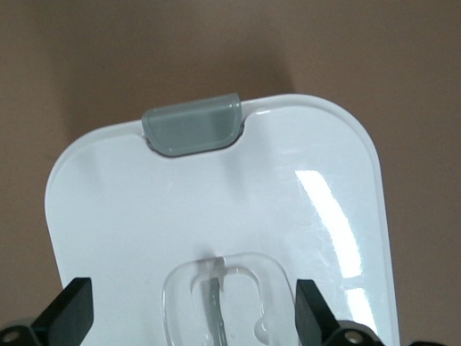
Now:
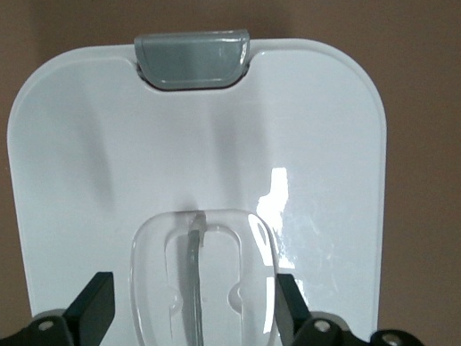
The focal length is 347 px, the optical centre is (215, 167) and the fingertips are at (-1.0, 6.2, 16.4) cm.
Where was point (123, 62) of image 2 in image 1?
[134, 139]
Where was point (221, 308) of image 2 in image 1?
[248, 342]
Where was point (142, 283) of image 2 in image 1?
[175, 326]
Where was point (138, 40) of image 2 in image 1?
[145, 118]
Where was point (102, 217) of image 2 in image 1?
[133, 271]
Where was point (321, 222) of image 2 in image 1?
[329, 255]
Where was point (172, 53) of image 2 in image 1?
[174, 125]
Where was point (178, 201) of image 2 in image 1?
[197, 250]
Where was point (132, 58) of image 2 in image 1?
[141, 134]
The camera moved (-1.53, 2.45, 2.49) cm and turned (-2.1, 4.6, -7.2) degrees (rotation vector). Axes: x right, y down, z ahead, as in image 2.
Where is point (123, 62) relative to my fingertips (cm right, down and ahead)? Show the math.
In image 1: (134, 139)
Lens distortion: small
Without the rotation = (134, 139) rotated by (2.1, -4.6, 7.2) degrees = (109, 113)
Parallax in y = 113 - 62 = 51 px
Pixels from centre = 113 - 167 = -54 px
Depth = (focal length × move down - pixels from centre × move ahead) / parallax = (347 × 2.45 - (-54) × 2.49) / 51 = (850.15 - (-134.46)) / 51 = 984.61 / 51 = 19.3 cm
Right of the camera = (x - centre x) × depth / focal length = (123 - 215) × 19.3 / 347 = -5.1 cm
Down from the camera = (y - centre y) × depth / focal length = (62 - 167) × 19.3 / 347 = -5.8 cm
From the fingertips = (right, down, depth) - fingertips = (-5.1, -5.8, 19.3) - (-1.0, 6.2, 16.4) = (-4.1, -12.0, 2.9) cm
Would the fingertips close on that exact spot? no
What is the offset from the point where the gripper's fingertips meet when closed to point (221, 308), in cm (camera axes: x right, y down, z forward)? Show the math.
In image 1: (248, 342)
Lens distortion: small
Without the rotation = (248, 342) rotated by (2.1, -4.6, 7.2) degrees = (199, 327)
Parallax in x = 199 - 221 = -22 px
Pixels from centre = 199 - 215 = -16 px
Depth = (focal length × move right - pixels from centre × move ahead) / parallax = (347 × (-1.53) - (-16) × 2.49) / (-22) = (-530.91 - (-39.84)) / (-22) = -491.07 / (-22) = 22.3 cm
Right of the camera ≈ 0.3 cm
Down from the camera ≈ 9.2 cm
From the fingertips = (right, down, depth) - fingertips = (0.3, 9.2, 22.3) - (-1.0, 6.2, 16.4) = (1.3, 3.0, 5.9) cm
Would the fingertips close on that exact spot? no
